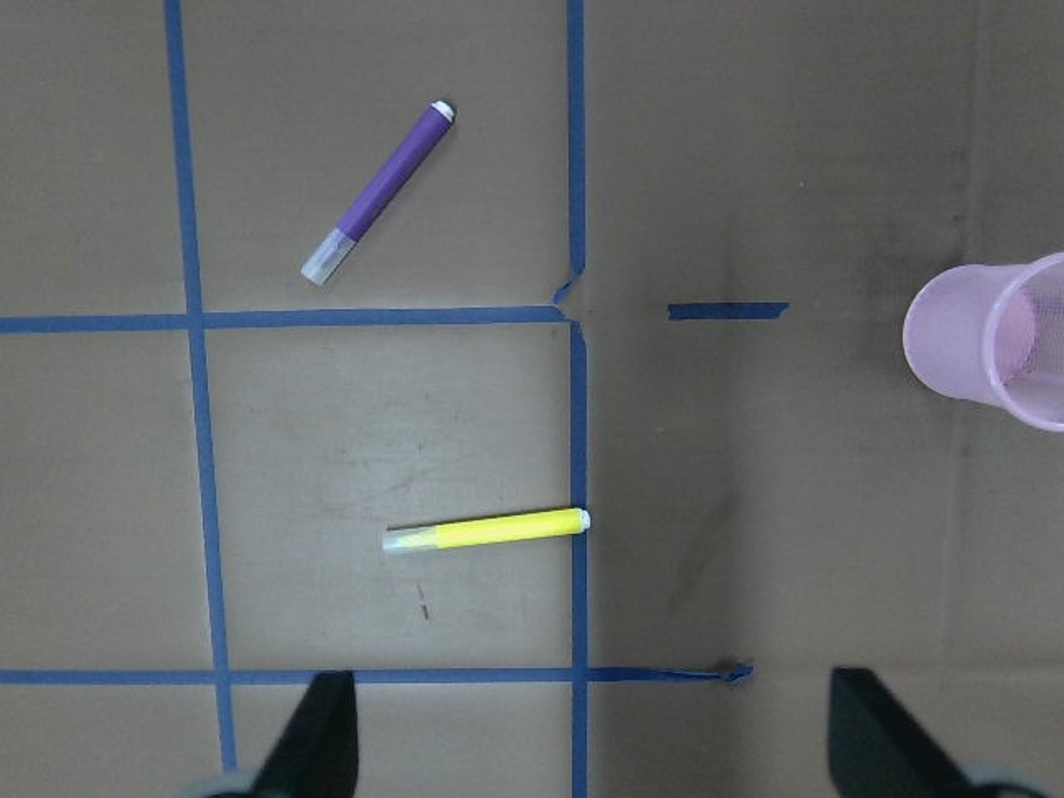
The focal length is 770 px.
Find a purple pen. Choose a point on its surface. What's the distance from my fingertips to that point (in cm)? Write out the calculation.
Where the fingertips would meet: pixel (595, 678), depth ~ 16.0 cm
Purple pen: pixel (438, 117), depth ~ 45.4 cm
Forward = object depth - fingertip depth = 45.4 - 16.0 = 29.4 cm
Right of the fingertips ~ -7.1 cm
Down from the fingertips ~ -22.4 cm
Straight-line distance = sqrt(forward**2 + right**2 + down**2) = sqrt(29.4**2 + (-7.1)**2 + (-22.4)**2) = 37.6 cm
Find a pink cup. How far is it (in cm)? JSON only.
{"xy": [985, 325], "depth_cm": 37.9}
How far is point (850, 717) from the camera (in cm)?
13.6
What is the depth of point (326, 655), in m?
0.510
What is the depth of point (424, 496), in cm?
49.4
